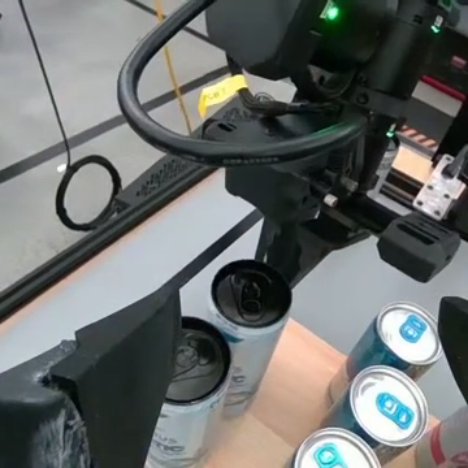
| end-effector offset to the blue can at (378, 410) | Right by 6.0 cm, then down by 14.0 cm, then forward by 11.9 cm |
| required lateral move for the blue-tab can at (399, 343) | Right |
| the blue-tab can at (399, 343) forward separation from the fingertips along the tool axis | 16.2 cm |
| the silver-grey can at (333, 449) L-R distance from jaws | Right by 2.8 cm |
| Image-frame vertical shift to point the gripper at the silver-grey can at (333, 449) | Down |
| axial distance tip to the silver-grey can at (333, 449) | 9.6 cm |
